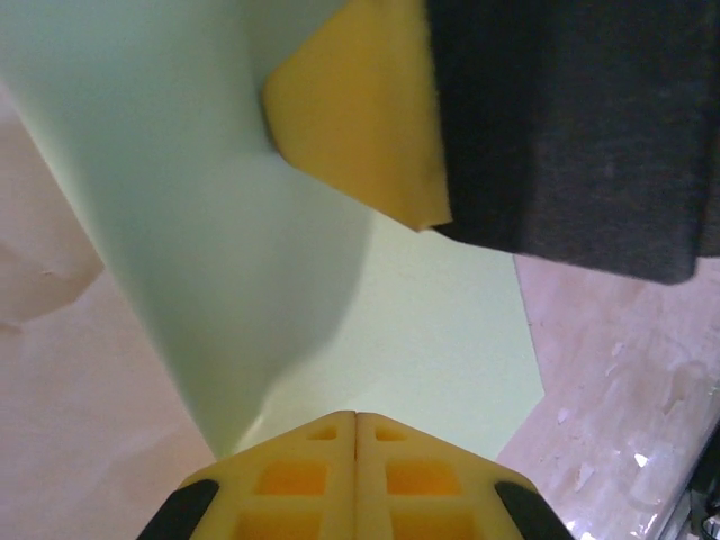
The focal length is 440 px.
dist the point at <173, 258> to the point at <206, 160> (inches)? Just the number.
0.7
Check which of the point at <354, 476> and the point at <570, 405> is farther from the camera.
point at <570, 405>
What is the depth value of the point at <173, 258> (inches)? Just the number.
3.0
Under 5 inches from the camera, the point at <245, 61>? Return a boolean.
True
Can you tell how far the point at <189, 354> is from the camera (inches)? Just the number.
3.2
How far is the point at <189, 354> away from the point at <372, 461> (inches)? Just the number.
1.5
